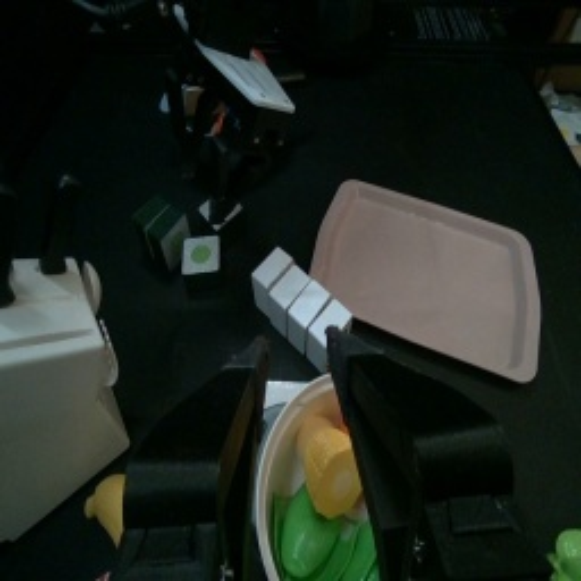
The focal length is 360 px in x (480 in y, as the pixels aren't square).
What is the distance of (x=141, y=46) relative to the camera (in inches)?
23.10

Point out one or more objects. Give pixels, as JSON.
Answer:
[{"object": "white appliance", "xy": [46, 398]}, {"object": "pink tray", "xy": [443, 273]}]
